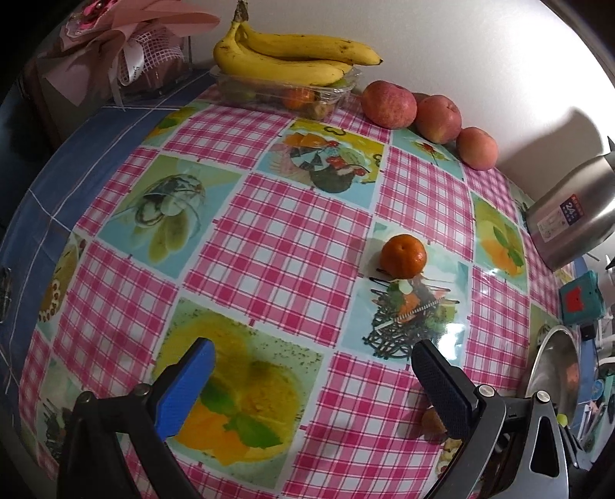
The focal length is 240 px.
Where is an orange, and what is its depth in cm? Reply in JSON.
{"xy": [404, 256], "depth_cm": 17.0}
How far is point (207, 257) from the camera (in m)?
0.174
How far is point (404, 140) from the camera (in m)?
0.276
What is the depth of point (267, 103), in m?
0.248
